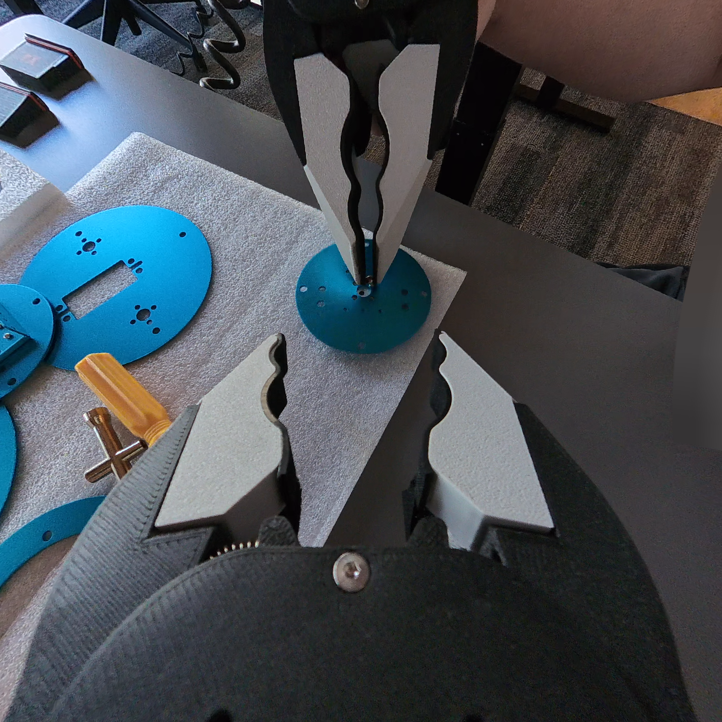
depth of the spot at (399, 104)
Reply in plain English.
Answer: In this image, the depth of the spot at (399, 104) is roughly 0.136 m.
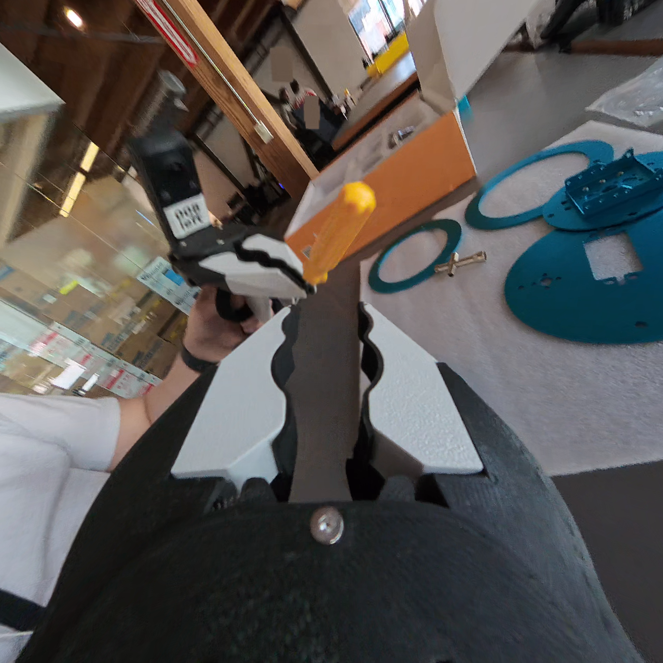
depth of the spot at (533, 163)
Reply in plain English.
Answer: In this image, the depth of the spot at (533, 163) is roughly 0.299 m.
